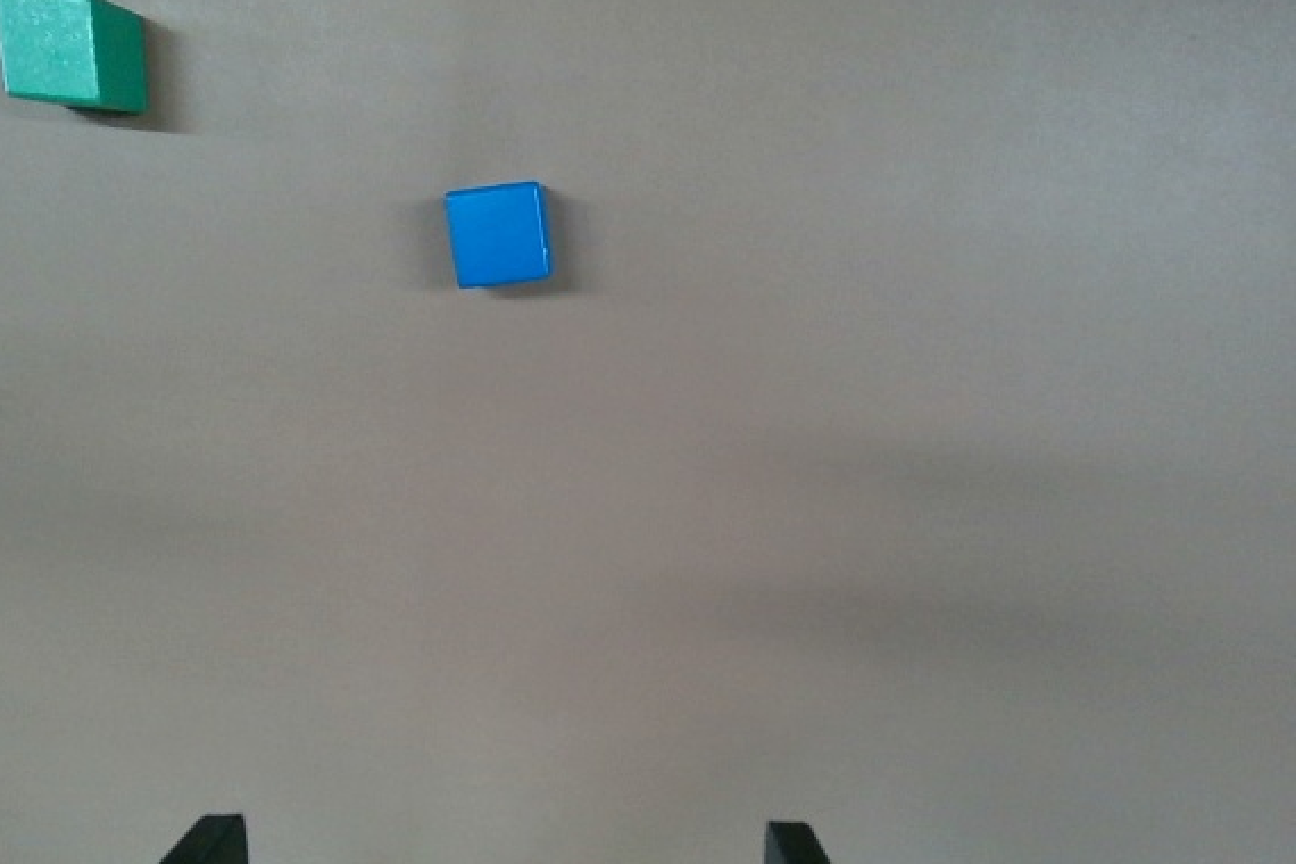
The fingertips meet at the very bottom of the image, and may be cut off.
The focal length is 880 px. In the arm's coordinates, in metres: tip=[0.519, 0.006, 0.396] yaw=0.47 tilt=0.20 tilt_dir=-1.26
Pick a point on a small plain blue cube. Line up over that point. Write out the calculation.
Small plain blue cube: pixel (494, 221)
Where the gripper would land: (568, 418)
Error right in the picture ~ -0.036 m
Error up in the picture ~ 0.115 m
Picture right, in the arm's axes = (cos(yaw), sin(yaw)) = (cos(0.47), sin(0.47)) = (0.892, 0.453)
Picture up, in the arm's axes = (-sin(yaw), cos(yaw)) = (-0.453, 0.892)
Move = error right * picture right + error up * picture up = -0.036 * (0.892, 0.453) + 0.115 * (-0.453, 0.892) = (-0.084, 0.086) m
Target = tip + move = (0.519, 0.006) + (-0.084, 0.086) = (0.435, 0.092) m
Length of the move = sqrt((-0.084)**2 + 0.086**2) = 0.120 m
Lined up already (within 0.02 m)? 0.120 >= 0.02, so no
